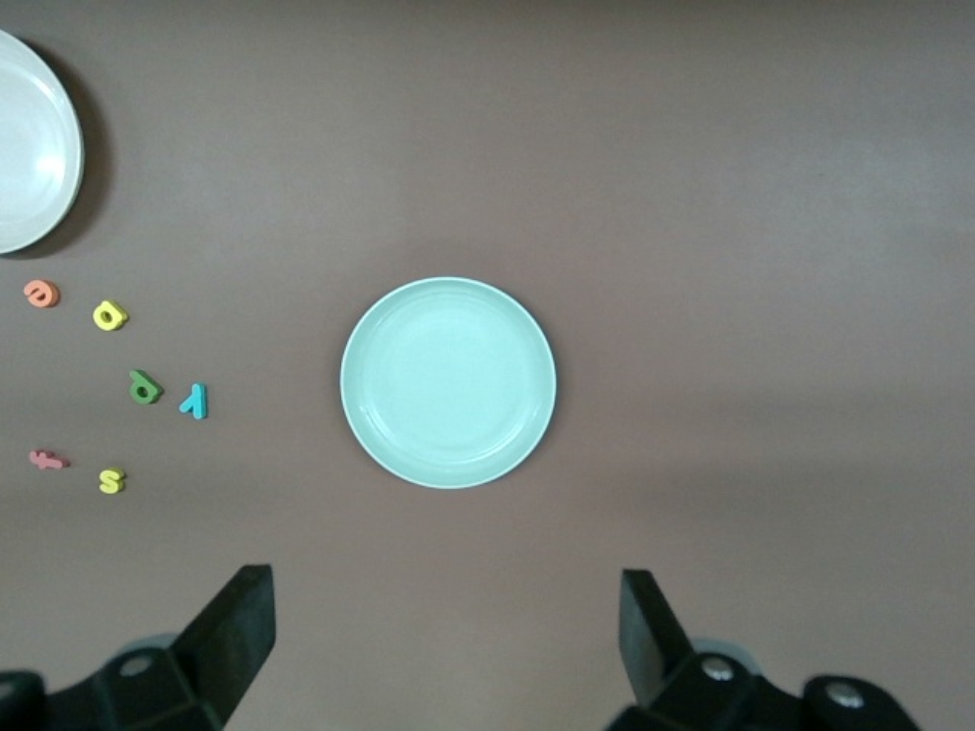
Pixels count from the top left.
The real width of the blue plate at (448, 366) is roughly 197 mm.
The scene depth at the blue plate at (448, 366) is 558 mm.
